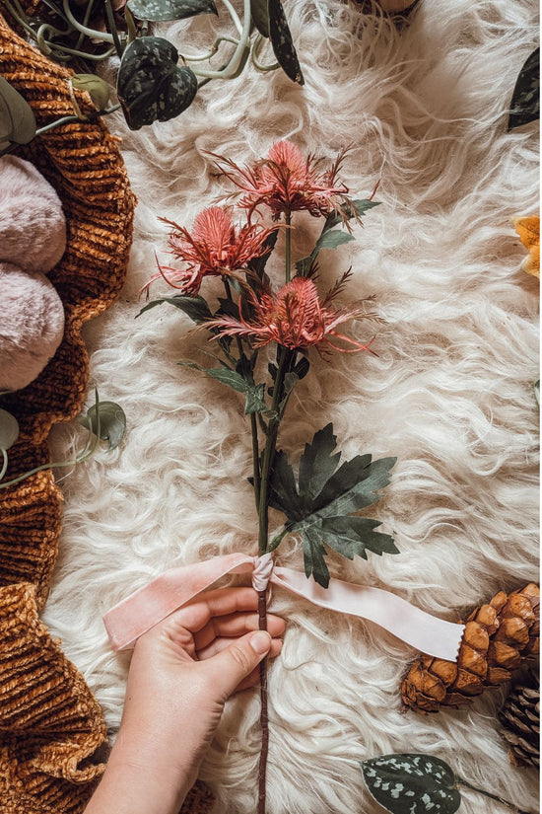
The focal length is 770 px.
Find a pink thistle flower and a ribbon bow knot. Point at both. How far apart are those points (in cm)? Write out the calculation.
Pink thistle flower: at (295, 320), depth ≈ 44.4 cm
Ribbon bow knot: at (290, 580), depth ≈ 52.7 cm
Offset across the image ≈ 16.8 cm
Depth offset = 52.7 − 44.4 = 8.3 cm
Distance = √(offset across the image² + depth offset²) = √(16.8² + 8.3²) = 18.7 cm
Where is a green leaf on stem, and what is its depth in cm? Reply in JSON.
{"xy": [330, 501], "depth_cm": 49.3}
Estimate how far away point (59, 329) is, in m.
0.51
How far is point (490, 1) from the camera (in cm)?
50.2
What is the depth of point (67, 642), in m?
0.54
